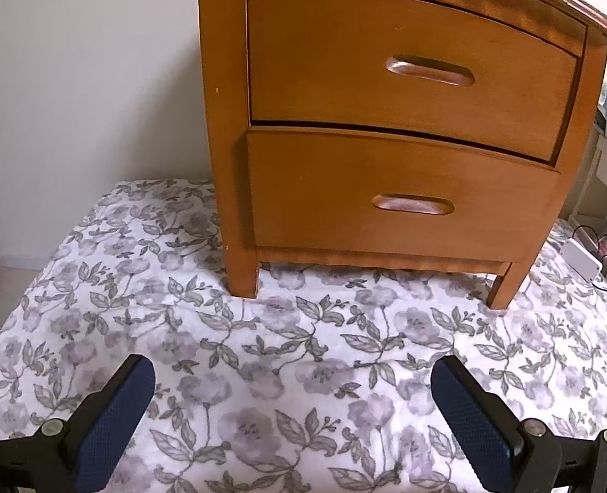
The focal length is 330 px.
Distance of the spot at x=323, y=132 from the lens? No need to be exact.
From the lens, the spot at x=323, y=132 is about 31 centimeters away.
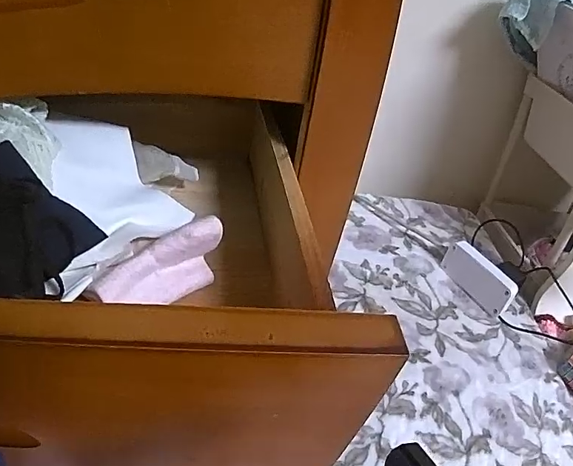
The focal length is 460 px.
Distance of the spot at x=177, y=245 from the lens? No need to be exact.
From the lens, the spot at x=177, y=245 is about 26 centimeters away.
